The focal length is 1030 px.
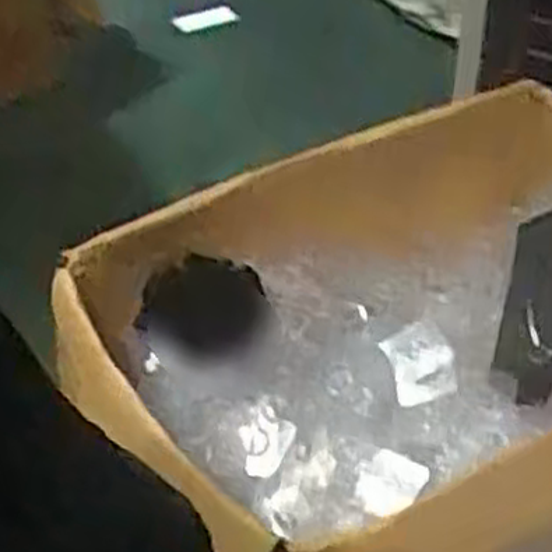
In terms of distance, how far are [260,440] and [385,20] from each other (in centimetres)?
184.8

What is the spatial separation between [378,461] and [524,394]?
144 mm

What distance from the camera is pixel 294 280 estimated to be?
0.974 m

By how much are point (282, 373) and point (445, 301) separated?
18.5cm

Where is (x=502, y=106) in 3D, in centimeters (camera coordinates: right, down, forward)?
(22.9, -17.2, 103.5)

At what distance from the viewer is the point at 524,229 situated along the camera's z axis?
1037mm

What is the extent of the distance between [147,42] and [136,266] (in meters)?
1.621

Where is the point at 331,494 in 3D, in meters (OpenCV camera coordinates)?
(0.047, 0.186, 0.869)

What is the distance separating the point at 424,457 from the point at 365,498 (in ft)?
0.222

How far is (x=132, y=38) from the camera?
2.432 meters

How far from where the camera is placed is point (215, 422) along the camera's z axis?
0.878 meters

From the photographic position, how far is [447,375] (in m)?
0.912

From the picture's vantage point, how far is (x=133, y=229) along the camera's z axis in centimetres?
90.7

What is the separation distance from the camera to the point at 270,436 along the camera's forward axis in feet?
2.837

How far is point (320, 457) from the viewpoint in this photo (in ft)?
2.956

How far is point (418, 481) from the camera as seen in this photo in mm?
887

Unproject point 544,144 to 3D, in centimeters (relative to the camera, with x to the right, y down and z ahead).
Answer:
(27.5, -13.5, 104.0)

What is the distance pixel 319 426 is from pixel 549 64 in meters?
0.612
